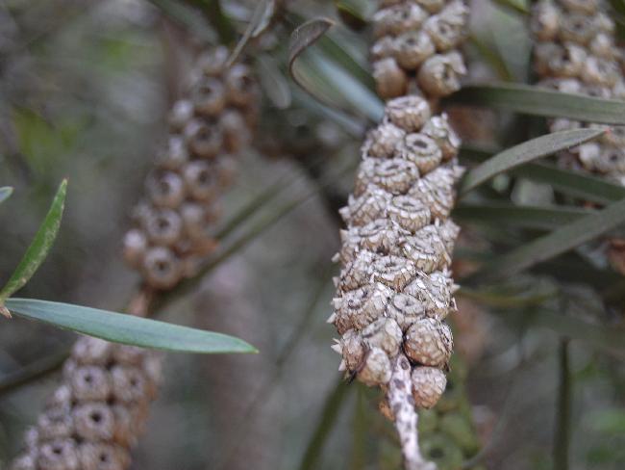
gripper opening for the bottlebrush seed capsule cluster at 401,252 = 15 millimeters
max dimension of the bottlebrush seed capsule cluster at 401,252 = 40 millimeters
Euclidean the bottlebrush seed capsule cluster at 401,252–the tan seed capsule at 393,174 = 17 millimeters
